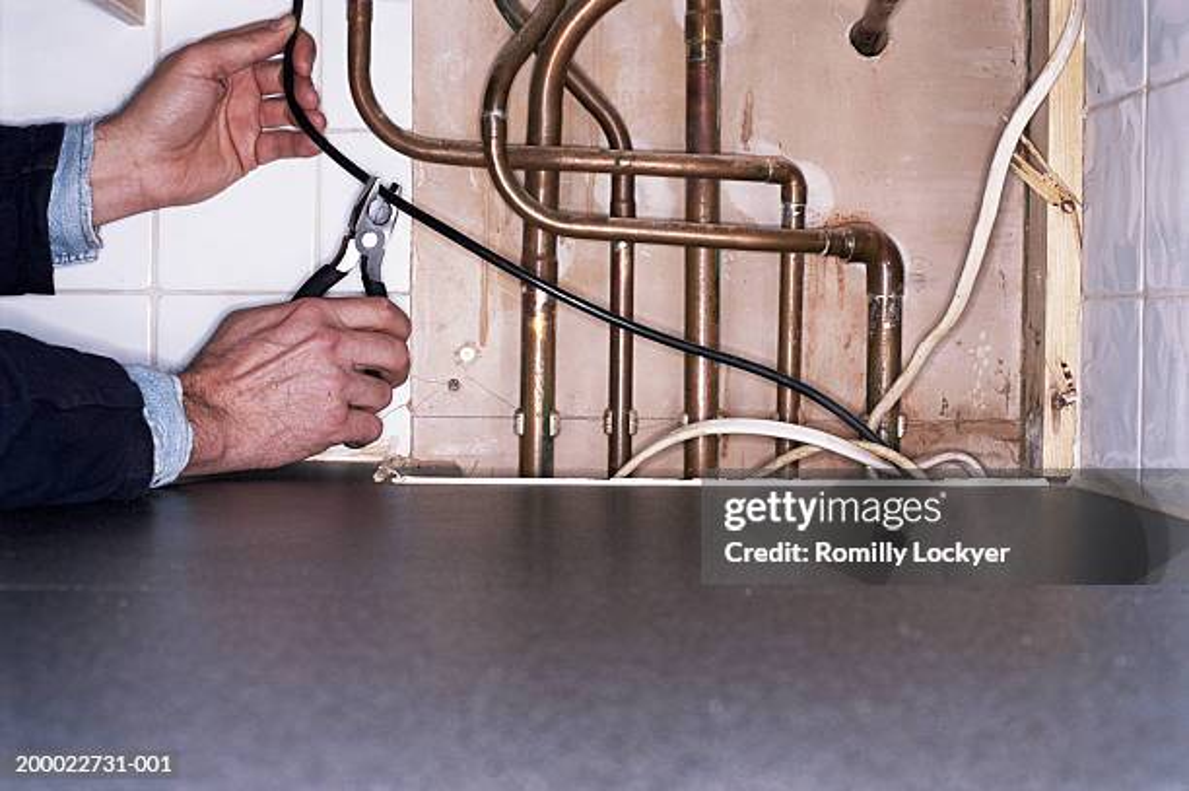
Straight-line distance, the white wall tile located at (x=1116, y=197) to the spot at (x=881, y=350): 16.6 cm.
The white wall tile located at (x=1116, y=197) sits 100.3 cm from the camera.
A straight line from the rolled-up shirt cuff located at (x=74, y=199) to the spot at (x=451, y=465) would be 27.5 cm long.
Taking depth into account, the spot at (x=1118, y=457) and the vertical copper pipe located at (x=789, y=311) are 21.4 cm apart.
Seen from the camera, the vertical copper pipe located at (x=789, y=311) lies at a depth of 108.3 cm.
